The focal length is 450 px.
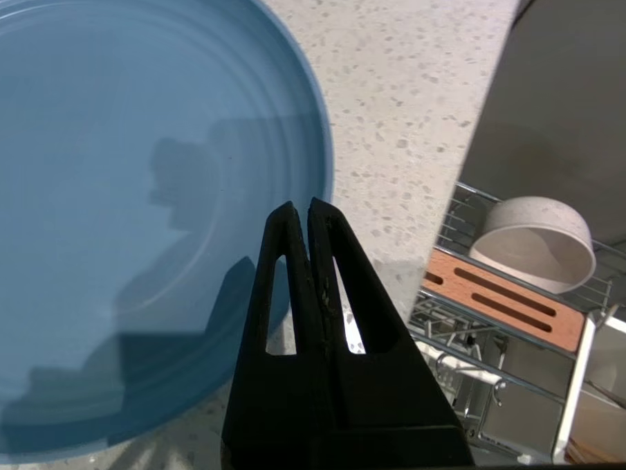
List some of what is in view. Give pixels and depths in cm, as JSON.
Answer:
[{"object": "speckled countertop", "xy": [417, 91], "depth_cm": 21.0}]

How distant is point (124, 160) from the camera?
0.579 feet

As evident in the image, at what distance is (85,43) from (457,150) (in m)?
0.171

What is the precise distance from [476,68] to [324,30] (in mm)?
73

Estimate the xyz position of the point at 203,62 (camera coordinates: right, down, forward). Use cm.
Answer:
(-4.8, -7.4, 18.9)

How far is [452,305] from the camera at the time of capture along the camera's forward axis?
447 mm

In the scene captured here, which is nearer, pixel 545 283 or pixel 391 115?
pixel 391 115

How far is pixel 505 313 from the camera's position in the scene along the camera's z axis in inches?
17.72

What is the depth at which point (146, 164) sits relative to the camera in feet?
0.580

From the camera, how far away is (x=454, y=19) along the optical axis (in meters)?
0.223

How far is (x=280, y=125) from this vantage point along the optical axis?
7.05 inches

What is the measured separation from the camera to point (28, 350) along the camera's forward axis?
15.1cm

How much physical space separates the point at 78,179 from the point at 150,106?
0.043 metres

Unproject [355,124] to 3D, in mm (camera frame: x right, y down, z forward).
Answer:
(18, -49, 202)

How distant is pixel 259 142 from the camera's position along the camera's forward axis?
0.588ft

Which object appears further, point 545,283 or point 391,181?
point 545,283

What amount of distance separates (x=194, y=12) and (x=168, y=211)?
90mm

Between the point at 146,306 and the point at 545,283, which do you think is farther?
the point at 545,283
